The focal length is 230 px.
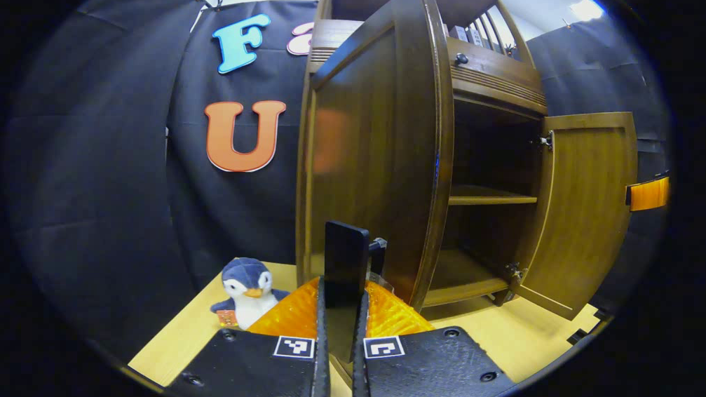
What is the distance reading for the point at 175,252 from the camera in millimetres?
644

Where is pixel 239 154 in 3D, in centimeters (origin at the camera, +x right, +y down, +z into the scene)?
(-41.2, -17.5, 72.5)

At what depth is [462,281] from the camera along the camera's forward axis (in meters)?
0.540

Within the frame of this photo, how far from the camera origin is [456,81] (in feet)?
1.070

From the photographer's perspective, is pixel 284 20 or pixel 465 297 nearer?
pixel 465 297

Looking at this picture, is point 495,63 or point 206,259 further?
point 206,259

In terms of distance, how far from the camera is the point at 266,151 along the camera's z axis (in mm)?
743

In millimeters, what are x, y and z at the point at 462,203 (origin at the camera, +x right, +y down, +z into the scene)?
(205, 14, 386)

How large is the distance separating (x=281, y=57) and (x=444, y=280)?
1.048 m

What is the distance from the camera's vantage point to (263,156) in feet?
2.441

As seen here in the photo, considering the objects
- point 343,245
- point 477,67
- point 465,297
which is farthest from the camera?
point 465,297

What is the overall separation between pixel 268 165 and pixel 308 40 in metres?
0.613

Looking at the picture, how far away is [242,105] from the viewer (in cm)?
69.6

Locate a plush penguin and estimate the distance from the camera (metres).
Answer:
(248, 283), 0.345 metres

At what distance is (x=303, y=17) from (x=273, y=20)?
0.456ft

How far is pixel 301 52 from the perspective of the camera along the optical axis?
69.4 cm

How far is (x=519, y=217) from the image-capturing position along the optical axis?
0.476 meters

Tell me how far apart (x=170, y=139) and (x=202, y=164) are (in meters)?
0.193
